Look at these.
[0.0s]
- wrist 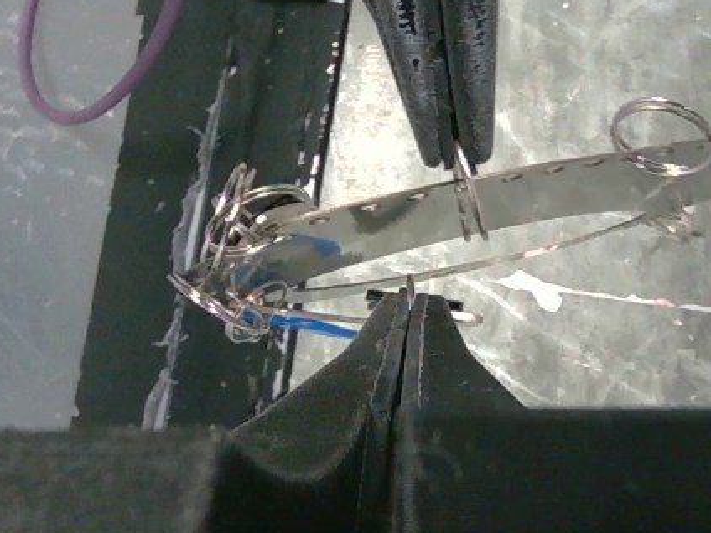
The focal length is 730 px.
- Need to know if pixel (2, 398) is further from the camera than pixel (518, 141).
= Yes.
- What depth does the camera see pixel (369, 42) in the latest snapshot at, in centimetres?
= 39.8
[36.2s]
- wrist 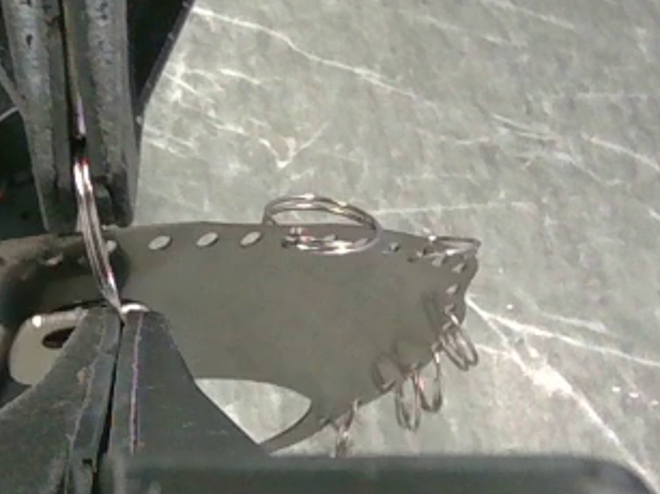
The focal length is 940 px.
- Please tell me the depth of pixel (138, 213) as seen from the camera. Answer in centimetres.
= 53.4
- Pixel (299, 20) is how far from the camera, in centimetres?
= 63.1
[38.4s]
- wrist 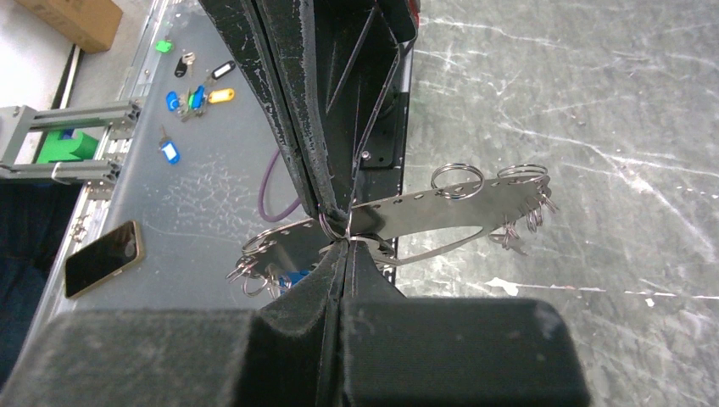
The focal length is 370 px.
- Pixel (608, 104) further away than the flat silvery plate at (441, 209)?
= Yes.
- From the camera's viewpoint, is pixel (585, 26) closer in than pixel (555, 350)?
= No.
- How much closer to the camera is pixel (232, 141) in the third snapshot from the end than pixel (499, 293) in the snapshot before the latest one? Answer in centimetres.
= 12.9
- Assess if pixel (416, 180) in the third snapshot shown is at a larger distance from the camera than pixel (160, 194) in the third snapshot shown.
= No.
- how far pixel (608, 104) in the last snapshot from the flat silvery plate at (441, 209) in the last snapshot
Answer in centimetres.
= 38.0
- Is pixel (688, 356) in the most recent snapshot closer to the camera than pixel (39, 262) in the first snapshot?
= Yes.
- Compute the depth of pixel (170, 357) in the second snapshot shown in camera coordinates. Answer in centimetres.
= 11.8
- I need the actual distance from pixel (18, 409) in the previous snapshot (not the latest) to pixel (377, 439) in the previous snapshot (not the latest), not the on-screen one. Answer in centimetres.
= 40.1
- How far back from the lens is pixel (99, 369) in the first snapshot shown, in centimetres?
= 42.6
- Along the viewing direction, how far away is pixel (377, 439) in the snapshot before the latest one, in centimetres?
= 48.6
